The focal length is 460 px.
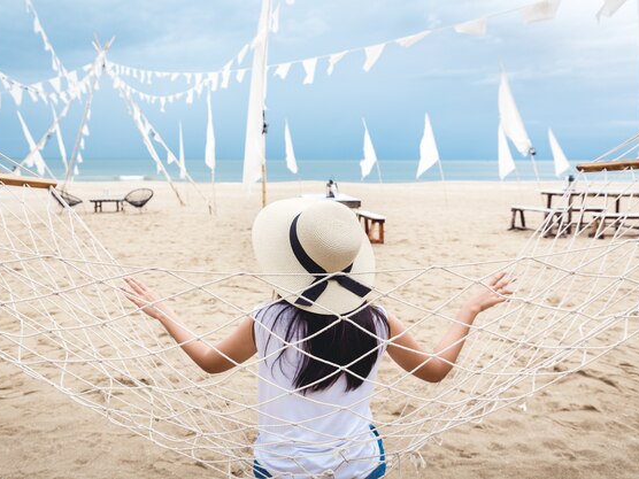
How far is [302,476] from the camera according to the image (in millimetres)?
998

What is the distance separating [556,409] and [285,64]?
5470mm

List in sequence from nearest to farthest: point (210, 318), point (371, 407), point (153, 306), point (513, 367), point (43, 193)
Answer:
1. point (153, 306)
2. point (371, 407)
3. point (513, 367)
4. point (210, 318)
5. point (43, 193)

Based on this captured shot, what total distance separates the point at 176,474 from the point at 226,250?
363 centimetres

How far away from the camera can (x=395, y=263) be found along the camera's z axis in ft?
14.6

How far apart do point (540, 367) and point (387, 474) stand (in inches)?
25.7

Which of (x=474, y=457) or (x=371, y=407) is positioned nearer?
(x=474, y=457)

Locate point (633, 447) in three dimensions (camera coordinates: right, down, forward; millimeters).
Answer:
(1073, 711, 1611)

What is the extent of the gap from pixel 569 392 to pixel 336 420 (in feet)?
4.70

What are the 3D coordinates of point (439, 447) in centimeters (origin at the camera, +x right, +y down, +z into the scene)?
(42, 73, 163)

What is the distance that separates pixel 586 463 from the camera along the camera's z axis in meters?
1.54

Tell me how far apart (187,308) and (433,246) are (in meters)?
3.14

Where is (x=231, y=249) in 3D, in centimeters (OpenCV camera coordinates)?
(-97, 11, 507)

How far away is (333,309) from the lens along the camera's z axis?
2.97 feet

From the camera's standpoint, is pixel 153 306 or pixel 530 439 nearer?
pixel 153 306

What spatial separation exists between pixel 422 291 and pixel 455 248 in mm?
1924

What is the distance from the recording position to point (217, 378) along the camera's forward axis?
6.75 ft

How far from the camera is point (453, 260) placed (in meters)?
4.61

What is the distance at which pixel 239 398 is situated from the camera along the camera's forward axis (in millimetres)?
1899

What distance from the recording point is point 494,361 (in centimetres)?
119

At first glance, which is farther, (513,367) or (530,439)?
(513,367)

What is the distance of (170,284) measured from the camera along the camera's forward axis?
3.58 metres

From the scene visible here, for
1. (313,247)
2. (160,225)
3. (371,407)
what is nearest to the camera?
(313,247)
